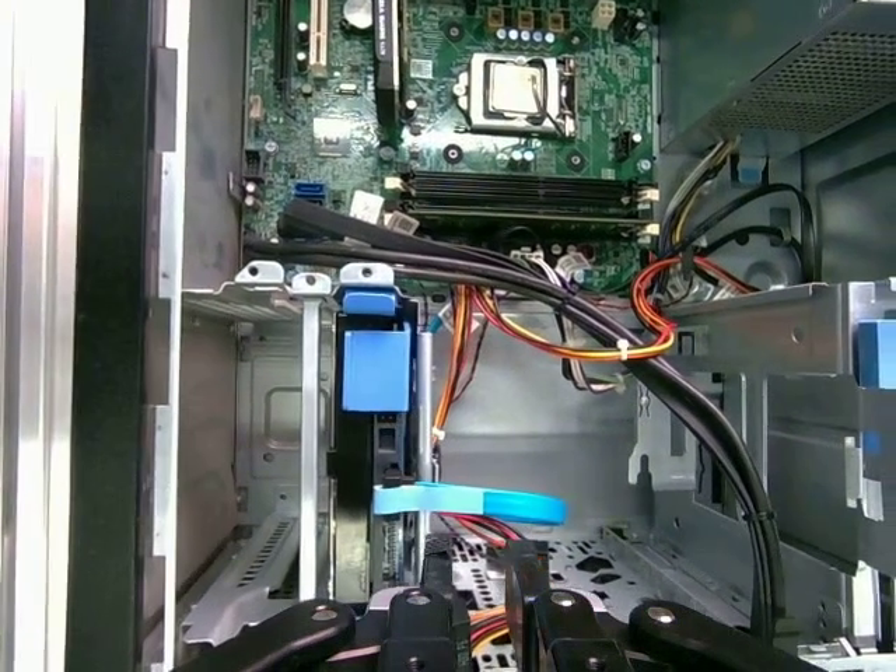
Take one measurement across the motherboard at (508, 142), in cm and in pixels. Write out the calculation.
Real size ≈ 24.4 cm
Opposite edges: (245, 142), (653, 142)
Size in pixels = 653 - 245 = 408 px
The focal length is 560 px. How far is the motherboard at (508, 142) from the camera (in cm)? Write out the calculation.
Depth = focal length · real size / size in pixels = 560 · 24.4 / 408 = 33.5 cm
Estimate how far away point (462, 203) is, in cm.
32.2
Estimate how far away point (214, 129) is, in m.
0.27
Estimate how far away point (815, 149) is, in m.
0.35
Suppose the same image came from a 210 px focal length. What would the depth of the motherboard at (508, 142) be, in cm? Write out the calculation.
Depth = focal length · real size / size in pixels = 210 · 24.4 / 408 = 12.6 cm
